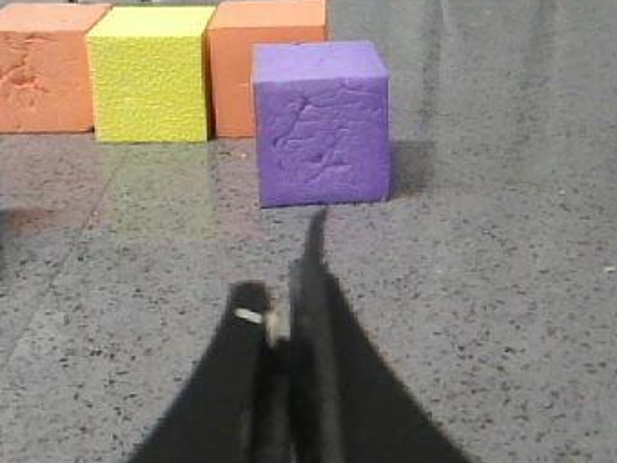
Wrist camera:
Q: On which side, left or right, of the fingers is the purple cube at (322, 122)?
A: Right.
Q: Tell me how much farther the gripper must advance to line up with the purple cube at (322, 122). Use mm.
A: 257 mm.
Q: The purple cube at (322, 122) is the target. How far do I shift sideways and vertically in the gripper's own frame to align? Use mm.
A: 17 mm to the right and 71 mm down.
